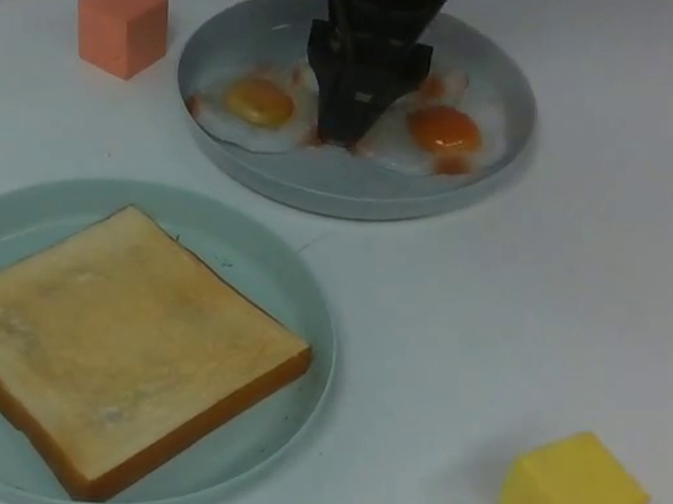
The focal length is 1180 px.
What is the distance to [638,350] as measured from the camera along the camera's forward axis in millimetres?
540

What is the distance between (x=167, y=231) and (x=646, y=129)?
28.0cm

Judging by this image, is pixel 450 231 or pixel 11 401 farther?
pixel 450 231

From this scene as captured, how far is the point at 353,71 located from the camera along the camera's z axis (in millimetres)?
551

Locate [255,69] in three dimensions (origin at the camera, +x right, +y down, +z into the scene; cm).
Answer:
(-4.5, -10.0, 65.7)

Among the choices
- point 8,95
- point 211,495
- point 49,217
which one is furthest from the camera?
point 8,95

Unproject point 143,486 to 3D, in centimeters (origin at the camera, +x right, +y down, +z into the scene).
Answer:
(-7.1, 8.7, 42.9)

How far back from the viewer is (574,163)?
64.2cm

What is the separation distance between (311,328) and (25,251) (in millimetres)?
132

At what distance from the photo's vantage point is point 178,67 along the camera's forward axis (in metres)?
0.618

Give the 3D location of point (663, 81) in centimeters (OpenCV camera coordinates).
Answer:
(18.1, -9.4, 71.6)

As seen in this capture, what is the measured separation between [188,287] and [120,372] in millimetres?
58

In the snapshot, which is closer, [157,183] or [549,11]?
[157,183]

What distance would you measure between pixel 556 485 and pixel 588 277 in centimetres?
16.5

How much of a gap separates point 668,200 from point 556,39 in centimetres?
15.1

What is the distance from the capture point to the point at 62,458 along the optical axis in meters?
0.416

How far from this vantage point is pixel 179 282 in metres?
0.494

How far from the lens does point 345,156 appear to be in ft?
1.994

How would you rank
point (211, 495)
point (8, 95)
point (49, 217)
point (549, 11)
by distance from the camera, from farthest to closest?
point (549, 11) → point (8, 95) → point (49, 217) → point (211, 495)

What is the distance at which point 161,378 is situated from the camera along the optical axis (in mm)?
451

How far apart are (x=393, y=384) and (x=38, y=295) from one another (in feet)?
0.501

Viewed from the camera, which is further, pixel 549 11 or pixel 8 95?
pixel 549 11

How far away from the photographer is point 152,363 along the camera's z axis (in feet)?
1.497
